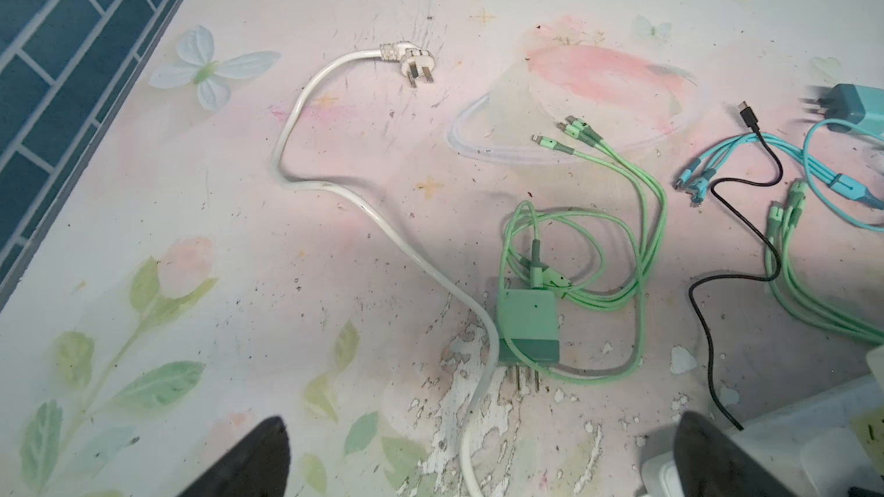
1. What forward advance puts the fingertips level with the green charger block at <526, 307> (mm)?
149 mm
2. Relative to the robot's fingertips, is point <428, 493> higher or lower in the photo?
lower
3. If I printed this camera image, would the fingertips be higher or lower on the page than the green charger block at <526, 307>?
lower
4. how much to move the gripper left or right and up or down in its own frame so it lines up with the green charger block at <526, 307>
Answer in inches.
right: 1.4 in, down: 3.6 in
